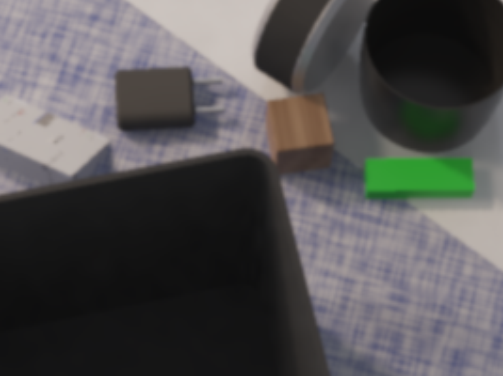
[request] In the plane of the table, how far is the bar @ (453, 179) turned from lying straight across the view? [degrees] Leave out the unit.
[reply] 1
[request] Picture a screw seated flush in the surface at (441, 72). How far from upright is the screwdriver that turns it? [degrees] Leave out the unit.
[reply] 0
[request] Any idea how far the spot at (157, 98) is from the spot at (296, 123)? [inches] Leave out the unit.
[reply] 3.3
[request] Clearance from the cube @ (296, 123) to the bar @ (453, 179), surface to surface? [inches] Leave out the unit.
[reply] 0.8
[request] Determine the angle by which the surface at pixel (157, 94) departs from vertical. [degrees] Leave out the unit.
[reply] 90
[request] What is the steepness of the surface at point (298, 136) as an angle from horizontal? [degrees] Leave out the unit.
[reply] 0
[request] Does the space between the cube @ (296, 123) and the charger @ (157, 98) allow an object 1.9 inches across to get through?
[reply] no
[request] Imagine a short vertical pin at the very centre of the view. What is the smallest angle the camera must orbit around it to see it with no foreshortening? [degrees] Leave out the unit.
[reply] 66
